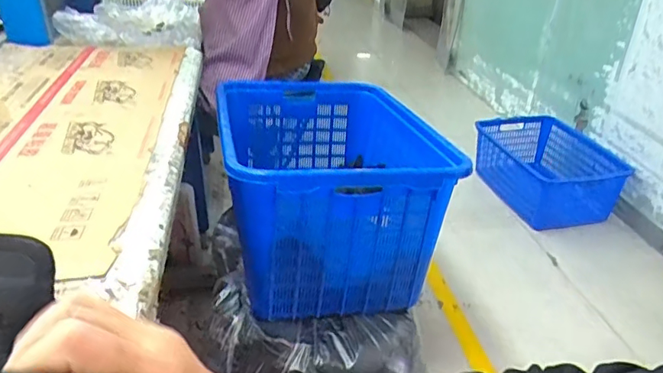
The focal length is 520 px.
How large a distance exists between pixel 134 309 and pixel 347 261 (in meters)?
0.614

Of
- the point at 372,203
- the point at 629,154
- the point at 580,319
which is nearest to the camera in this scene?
the point at 372,203

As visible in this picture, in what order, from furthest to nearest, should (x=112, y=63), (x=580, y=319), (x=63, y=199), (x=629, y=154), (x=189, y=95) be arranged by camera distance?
(x=629, y=154)
(x=580, y=319)
(x=112, y=63)
(x=189, y=95)
(x=63, y=199)

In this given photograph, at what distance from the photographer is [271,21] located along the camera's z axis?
1.643 metres

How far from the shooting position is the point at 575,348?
5.120 ft

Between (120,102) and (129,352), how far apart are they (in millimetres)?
1017

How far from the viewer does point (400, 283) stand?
4.008 feet

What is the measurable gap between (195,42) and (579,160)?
5.436ft

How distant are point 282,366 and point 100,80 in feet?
2.578

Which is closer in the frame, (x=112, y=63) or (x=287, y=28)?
(x=112, y=63)

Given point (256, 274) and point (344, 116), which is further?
point (344, 116)

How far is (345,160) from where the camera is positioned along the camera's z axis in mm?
1794

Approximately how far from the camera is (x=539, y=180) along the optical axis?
2046 mm

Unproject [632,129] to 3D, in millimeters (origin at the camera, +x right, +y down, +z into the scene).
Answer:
(1233, -233, 2146)

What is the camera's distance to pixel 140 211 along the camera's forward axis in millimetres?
767

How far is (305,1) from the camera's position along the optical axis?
1572mm

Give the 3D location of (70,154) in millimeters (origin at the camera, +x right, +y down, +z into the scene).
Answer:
(-457, -57, 918)

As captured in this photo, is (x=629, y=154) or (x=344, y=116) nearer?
(x=344, y=116)

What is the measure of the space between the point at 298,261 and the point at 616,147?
1719mm

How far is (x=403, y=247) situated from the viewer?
1180mm

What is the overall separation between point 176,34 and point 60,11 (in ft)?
1.122

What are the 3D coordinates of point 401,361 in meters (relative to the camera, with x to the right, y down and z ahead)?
(0.153, 0.383, 1.147)

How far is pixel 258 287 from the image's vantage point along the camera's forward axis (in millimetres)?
1144
